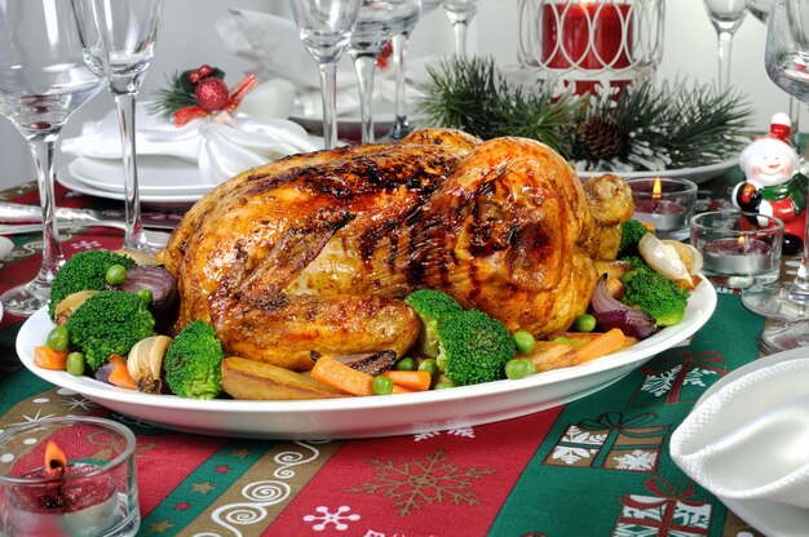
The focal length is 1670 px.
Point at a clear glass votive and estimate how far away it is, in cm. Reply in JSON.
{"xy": [738, 248], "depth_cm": 115.2}
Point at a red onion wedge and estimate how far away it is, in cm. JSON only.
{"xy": [619, 314], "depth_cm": 95.7}
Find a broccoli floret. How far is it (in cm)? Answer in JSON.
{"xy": [109, 325], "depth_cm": 91.6}
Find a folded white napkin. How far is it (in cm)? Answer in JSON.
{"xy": [206, 134], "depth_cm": 136.8}
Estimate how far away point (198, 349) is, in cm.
88.0
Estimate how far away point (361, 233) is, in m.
0.951
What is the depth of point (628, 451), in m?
0.858
